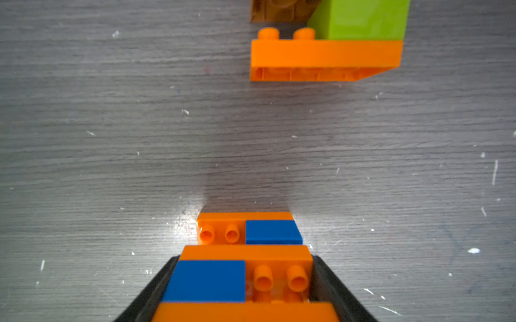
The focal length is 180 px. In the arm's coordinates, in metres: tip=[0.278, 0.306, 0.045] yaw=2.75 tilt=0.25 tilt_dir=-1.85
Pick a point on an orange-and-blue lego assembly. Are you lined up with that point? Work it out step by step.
Orange-and-blue lego assembly: pixel (250, 275)
Where the gripper would land: (251, 264)
Offset right in the image ≈ 0.000 m
Offset up in the image ≈ 0.003 m
Image right, in the arm's axes = (cos(yaw), sin(yaw)) = (cos(2.75), sin(2.75)) = (-0.924, 0.382)
Image up, in the arm's axes = (-sin(yaw), cos(yaw)) = (-0.382, -0.924)
Move = offset right × image right + offset up × image up = 0.000 × (-0.924, 0.382) + 0.003 × (-0.382, -0.924) = (-0.001, -0.003) m
Target = tip + move = (0.278, 0.306) + (-0.001, -0.003) = (0.277, 0.303) m
Length of the move = √((-0.001)² + (-0.003)²) = 0.003 m
Lined up (within 0.02 m)? 0.003 < 0.02, so yes
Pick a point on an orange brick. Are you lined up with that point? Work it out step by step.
Orange brick: pixel (294, 309)
Where the gripper would land: (251, 264)
Offset right in the image ≈ 0.016 m
Offset up in the image ≈ 0.010 m (as if seen from straight overhead; perspective puts the point's pixel below the landing spot)
Image right, in the arm's axes = (cos(yaw), sin(yaw)) = (cos(2.75), sin(2.75)) = (-0.924, 0.382)
Image up, in the arm's axes = (-sin(yaw), cos(yaw)) = (-0.382, -0.924)
Move = offset right × image right + offset up × image up = 0.016 × (-0.924, 0.382) + 0.010 × (-0.382, -0.924) = (-0.019, -0.003) m
Target = tip + move = (0.278, 0.306) + (-0.019, -0.003) = (0.259, 0.303) m
Length of the move = √((-0.019)² + (-0.003)²) = 0.019 m
Lined up (within 0.02 m)? 0.019 < 0.02, so yes
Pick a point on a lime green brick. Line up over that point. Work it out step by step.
Lime green brick: pixel (341, 19)
Where the gripper would land: (251, 264)
Offset right in the image ≈ 0.036 m
Offset up in the image ≈ 0.107 m
Image right, in the arm's axes = (cos(yaw), sin(yaw)) = (cos(2.75), sin(2.75)) = (-0.924, 0.382)
Image up, in the arm's axes = (-sin(yaw), cos(yaw)) = (-0.382, -0.924)
Move = offset right × image right + offset up × image up = 0.036 × (-0.924, 0.382) + 0.107 × (-0.382, -0.924) = (-0.074, -0.085) m
Target = tip + move = (0.278, 0.306) + (-0.074, -0.085) = (0.204, 0.221) m
Length of the move = √((-0.074)² + (-0.085)²) = 0.113 m
Already lined up (within 0.02 m)? 0.113 ≥ 0.02, so no
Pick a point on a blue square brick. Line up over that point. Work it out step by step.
Blue square brick: pixel (203, 281)
Where the gripper would land: (251, 264)
Offset right in the image ≈ -0.019 m
Offset up in the image ≈ 0.009 m (as if seen from straight overhead; perspective puts the point's pixel below the landing spot)
Image right, in the arm's axes = (cos(yaw), sin(yaw)) = (cos(2.75), sin(2.75)) = (-0.924, 0.382)
Image up, in the arm's axes = (-sin(yaw), cos(yaw)) = (-0.382, -0.924)
Move = offset right × image right + offset up × image up = -0.019 × (-0.924, 0.382) + 0.009 × (-0.382, -0.924) = (0.014, -0.016) m
Target = tip + move = (0.278, 0.306) + (0.014, -0.016) = (0.292, 0.290) m
Length of the move = √(0.014² + (-0.016)²) = 0.021 m
Already lined up (within 0.02 m)? 0.021 ≥ 0.02, so no
